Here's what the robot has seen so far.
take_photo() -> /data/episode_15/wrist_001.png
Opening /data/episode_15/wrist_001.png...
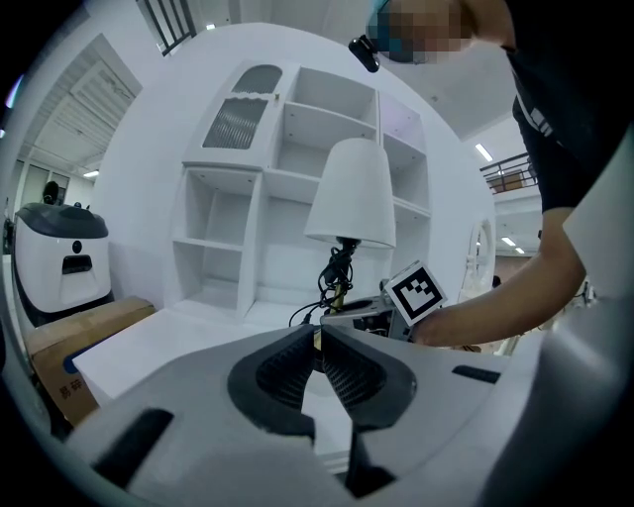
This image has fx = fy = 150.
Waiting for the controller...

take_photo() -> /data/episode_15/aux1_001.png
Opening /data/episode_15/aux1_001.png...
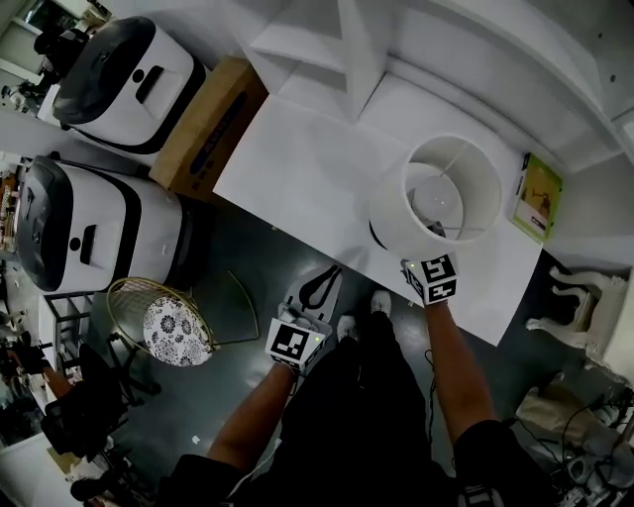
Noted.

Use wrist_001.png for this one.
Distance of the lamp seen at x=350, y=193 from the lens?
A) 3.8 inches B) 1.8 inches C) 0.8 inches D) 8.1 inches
D
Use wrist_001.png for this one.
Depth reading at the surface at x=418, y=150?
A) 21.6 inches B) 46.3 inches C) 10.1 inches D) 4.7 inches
A
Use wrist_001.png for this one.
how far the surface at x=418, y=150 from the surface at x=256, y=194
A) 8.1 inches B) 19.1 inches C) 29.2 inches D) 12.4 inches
C
